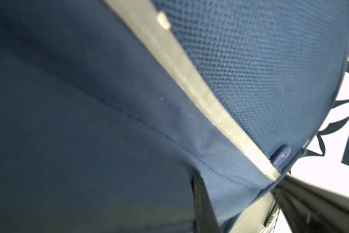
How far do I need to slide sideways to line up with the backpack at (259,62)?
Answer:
Around 3.1 cm right.
